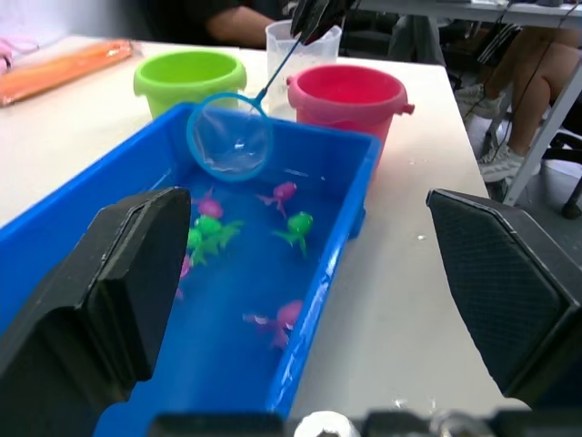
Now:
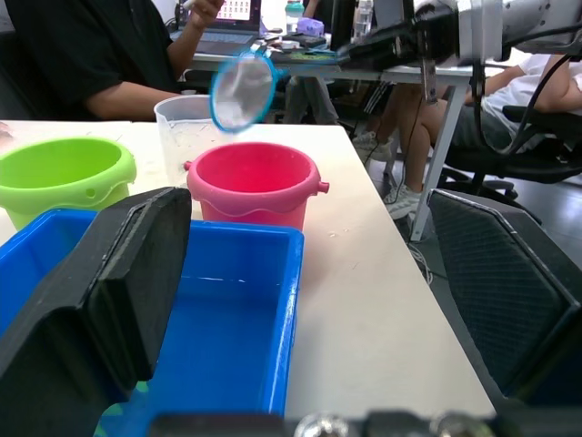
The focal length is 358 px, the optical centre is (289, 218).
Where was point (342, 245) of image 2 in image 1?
[419, 171]
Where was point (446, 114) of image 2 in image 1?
[577, 67]
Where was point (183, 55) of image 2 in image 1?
out of view
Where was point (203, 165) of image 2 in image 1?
[303, 79]
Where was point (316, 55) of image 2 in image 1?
out of view
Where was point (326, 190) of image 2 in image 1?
[410, 112]
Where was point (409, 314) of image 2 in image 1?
hidden
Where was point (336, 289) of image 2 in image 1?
[405, 205]
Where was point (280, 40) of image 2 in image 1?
out of view
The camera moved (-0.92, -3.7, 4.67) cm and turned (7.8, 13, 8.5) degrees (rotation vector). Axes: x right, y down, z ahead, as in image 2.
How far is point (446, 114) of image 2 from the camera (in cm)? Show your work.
In image 1: (577, 67)
Lens distortion: too large to triangulate
Depth ≈ 125.9 cm
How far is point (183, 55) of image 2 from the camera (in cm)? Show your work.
In image 1: out of view, so can't triangulate
Depth ≈ 100.1 cm
